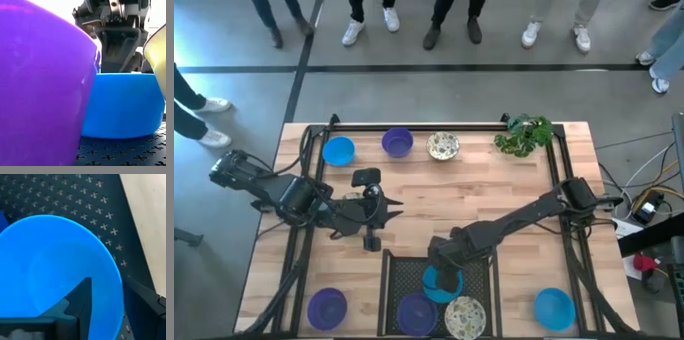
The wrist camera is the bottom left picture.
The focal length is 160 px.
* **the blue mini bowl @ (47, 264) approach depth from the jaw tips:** 4.4 cm
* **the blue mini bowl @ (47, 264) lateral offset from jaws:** 5.8 cm left
